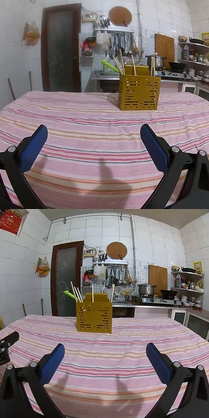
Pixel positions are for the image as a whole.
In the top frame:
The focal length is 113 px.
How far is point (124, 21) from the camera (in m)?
1.42
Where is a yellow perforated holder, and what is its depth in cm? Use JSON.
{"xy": [139, 94], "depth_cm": 38.2}
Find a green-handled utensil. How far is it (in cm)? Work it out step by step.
Position in the image: (109, 65)
Edges: (100, 60), (119, 71)
Size in pixels = √((119 − 100)² + (71 − 60)²) = 22 px
Real size ≈ 8.3 cm
Distance = focal length × real size / size in pixels = 113 × 8.3 / 22 = 42.6 cm
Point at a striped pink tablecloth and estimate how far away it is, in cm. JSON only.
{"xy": [86, 124], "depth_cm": 31.2}
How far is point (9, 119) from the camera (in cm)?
28.2
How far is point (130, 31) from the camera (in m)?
1.42
